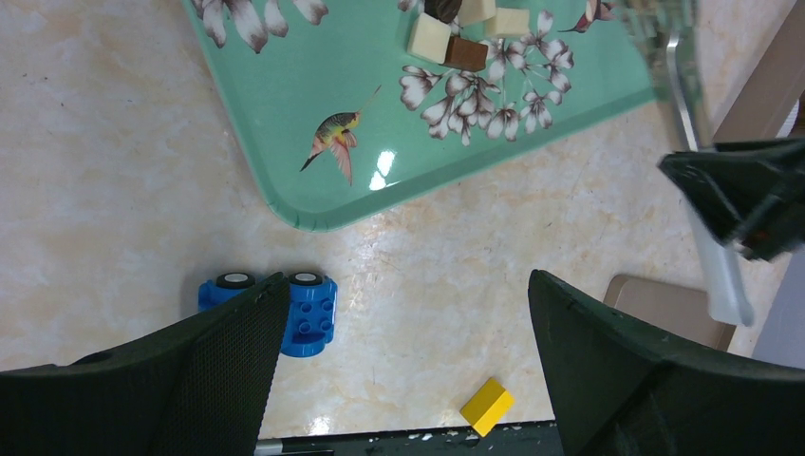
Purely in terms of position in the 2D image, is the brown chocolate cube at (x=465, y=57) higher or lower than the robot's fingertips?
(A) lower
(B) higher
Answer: (B)
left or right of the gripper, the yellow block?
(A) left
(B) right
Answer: (B)
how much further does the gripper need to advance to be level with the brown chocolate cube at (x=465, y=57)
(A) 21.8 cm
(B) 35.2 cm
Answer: (A)
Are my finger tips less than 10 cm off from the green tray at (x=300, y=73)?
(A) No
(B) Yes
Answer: (A)
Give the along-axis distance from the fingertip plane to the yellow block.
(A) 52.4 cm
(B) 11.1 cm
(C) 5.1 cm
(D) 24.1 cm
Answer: (C)
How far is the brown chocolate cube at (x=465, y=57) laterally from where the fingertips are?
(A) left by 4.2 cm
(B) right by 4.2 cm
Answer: (B)
